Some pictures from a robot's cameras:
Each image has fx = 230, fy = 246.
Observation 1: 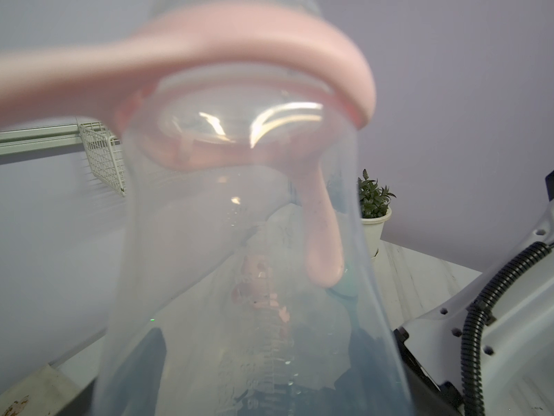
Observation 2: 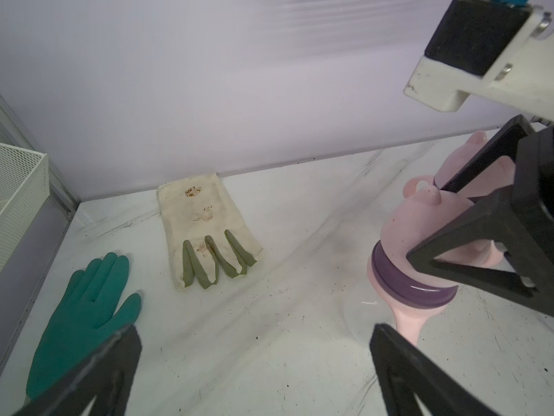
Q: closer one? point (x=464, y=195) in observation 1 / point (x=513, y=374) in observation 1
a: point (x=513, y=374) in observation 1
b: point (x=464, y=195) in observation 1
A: a
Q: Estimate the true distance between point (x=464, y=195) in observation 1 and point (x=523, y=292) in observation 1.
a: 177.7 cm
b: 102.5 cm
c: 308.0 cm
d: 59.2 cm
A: d
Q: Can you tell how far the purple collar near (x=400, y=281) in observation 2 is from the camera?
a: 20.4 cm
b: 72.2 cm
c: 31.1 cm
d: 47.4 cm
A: a
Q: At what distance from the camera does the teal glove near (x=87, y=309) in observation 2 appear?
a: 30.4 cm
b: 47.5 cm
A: a
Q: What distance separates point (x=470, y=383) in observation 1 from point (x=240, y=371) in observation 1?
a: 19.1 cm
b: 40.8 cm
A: a
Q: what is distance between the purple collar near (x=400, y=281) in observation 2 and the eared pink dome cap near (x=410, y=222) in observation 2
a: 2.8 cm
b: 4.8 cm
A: b
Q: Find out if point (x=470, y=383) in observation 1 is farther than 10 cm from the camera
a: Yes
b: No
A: a
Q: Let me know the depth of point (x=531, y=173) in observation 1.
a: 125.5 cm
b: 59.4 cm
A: b
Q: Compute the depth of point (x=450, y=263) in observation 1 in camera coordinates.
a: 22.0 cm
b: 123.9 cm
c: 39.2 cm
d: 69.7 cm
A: d
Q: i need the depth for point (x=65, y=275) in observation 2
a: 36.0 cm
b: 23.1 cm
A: a
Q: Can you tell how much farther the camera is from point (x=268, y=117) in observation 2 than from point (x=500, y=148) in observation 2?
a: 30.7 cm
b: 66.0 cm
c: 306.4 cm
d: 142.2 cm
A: a
